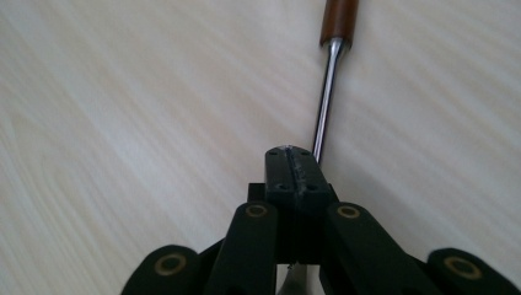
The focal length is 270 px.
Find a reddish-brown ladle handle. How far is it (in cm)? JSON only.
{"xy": [339, 21], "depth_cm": 14.0}
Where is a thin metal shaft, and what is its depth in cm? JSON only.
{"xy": [337, 43], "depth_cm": 14.1}
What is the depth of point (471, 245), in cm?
12.3
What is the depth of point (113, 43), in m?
0.175
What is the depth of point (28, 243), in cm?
15.7
